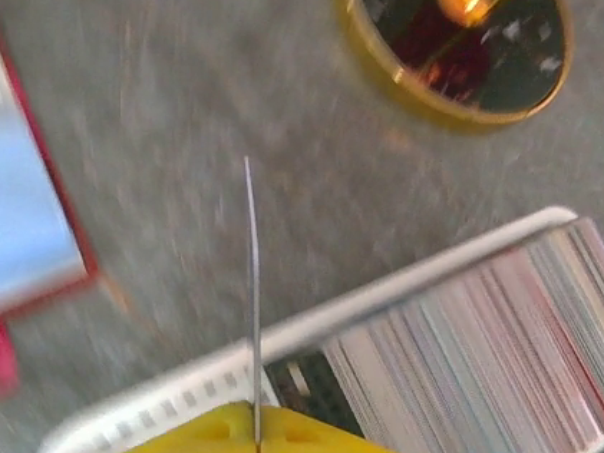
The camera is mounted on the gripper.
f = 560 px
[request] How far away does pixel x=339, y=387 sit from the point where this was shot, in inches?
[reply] It's 8.0 inches away.
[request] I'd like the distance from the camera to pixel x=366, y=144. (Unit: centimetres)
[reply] It's roughly 30.3 centimetres from the lens.
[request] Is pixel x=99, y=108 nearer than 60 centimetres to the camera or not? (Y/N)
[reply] Y
